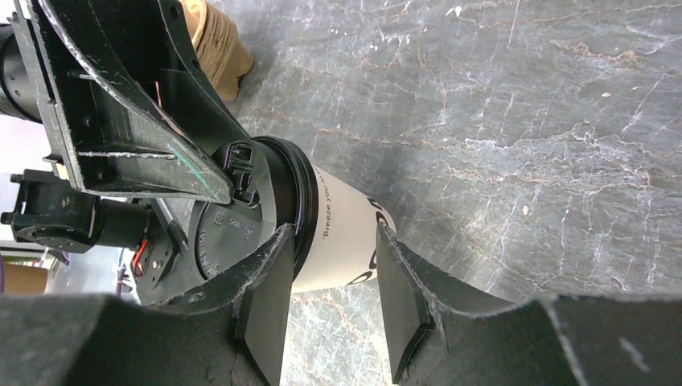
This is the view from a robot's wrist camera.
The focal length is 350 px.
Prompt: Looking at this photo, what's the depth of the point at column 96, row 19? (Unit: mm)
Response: Roughly 166 mm.

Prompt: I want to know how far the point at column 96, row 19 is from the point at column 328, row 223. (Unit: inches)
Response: Roughly 5.9 in.

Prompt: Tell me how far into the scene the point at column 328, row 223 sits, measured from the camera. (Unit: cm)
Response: Roughly 17.1 cm.

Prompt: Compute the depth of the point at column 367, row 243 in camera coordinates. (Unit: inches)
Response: Roughly 8.1 in.

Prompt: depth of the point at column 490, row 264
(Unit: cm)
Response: Roughly 20.5 cm.

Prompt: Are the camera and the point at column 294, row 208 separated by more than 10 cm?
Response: Yes.

